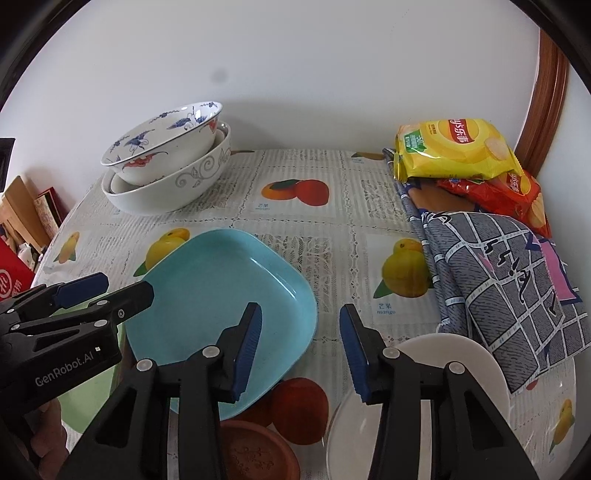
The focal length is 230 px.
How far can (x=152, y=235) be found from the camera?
0.233 metres

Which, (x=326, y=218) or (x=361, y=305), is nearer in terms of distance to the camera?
(x=361, y=305)

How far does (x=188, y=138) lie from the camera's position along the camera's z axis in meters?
0.198

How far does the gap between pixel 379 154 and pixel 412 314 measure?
0.919ft

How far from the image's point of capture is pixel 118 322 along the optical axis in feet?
0.309

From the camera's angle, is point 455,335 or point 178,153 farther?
point 178,153

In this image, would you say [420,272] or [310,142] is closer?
[420,272]

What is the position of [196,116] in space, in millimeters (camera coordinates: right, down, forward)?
(-162, -210, 282)

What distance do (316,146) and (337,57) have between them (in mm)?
162

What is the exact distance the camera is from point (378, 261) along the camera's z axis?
0.683ft

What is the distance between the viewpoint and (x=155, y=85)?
0.832ft

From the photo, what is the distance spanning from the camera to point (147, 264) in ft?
0.676

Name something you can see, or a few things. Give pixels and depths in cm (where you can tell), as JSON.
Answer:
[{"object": "checked cloth", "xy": [499, 288]}, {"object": "red snack bag", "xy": [509, 195]}, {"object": "yellow chip bag", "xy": [454, 147], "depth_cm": 21.7}, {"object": "blue-patterned bowl", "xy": [162, 144], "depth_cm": 17.8}, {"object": "large white bowl", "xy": [166, 184], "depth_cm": 19.6}, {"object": "green plate", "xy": [84, 398]}]

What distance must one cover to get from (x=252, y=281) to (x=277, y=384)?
0.088m

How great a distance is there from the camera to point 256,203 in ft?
0.862

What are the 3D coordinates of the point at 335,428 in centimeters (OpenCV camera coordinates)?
(1.7, 8.2, 8.2)

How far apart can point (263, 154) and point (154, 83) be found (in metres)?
0.253

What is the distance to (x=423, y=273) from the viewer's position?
200 mm
